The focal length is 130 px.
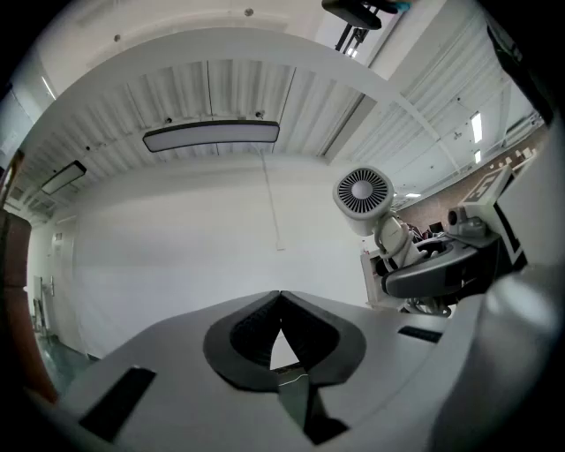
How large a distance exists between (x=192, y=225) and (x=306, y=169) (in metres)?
1.315

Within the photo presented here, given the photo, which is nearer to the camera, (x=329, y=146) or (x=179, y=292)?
(x=179, y=292)

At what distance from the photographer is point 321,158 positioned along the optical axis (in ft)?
5.236

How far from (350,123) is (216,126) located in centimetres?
140.1

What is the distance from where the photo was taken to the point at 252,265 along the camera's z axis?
1.022m

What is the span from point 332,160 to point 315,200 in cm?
71.2

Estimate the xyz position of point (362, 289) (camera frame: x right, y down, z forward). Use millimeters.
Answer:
(787, 617, 1114)

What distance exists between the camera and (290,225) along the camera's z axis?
46.91 inches

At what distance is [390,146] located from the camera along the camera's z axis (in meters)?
1.461

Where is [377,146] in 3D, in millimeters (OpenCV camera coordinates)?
(1346, -1123, 1473)

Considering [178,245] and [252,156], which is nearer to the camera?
[178,245]

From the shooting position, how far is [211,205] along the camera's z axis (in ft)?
3.675

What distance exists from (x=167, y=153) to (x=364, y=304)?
101.73 inches

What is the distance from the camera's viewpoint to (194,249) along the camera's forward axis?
0.974 metres

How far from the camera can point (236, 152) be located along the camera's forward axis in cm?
137.9

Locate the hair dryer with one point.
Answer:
(364, 194)

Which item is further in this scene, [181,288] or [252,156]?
[252,156]

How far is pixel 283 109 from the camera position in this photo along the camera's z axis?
3.521 ft
